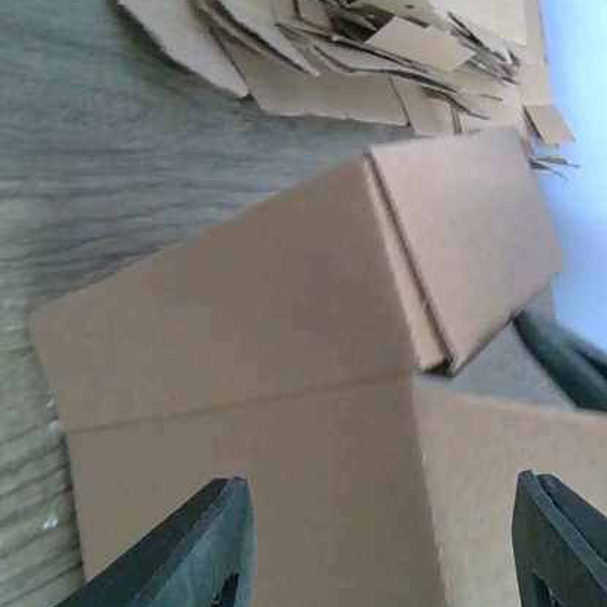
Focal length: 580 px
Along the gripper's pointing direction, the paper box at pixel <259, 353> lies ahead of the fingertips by 2.4 inches.
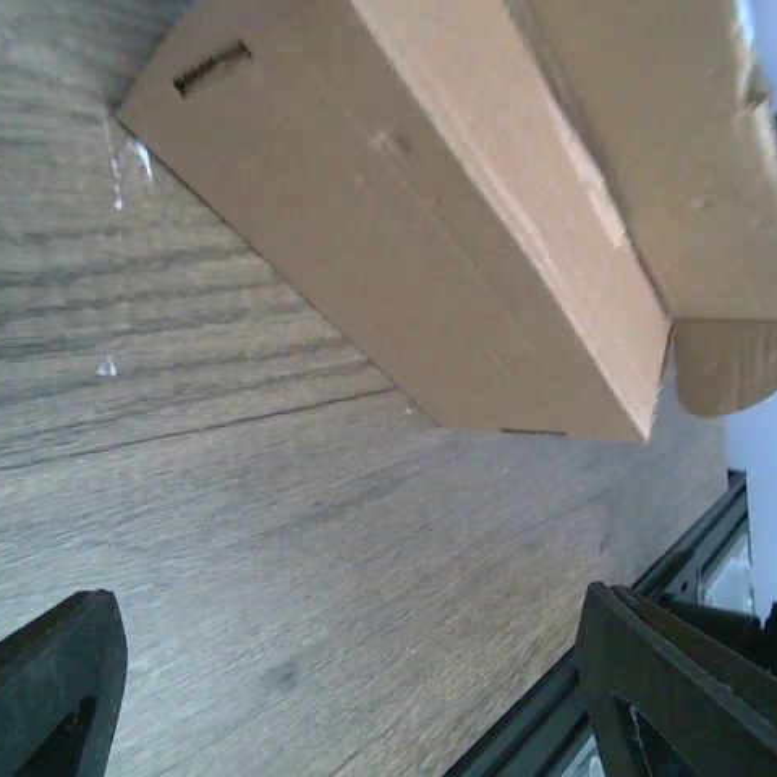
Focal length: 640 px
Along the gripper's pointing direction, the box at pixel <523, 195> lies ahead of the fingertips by 3.8 inches.
